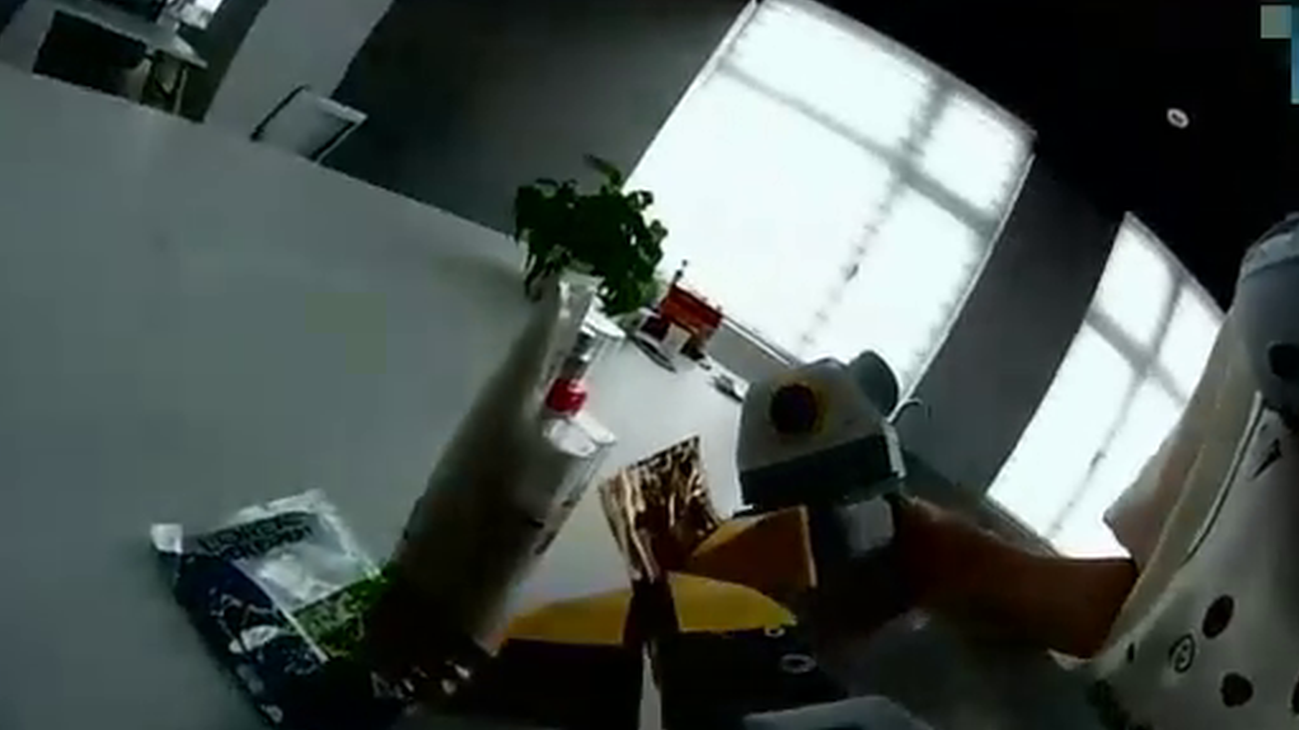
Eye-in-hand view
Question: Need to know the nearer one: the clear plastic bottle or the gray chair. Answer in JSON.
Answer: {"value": "clear plastic bottle"}

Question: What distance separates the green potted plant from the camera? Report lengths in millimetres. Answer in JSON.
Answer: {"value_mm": 1097}

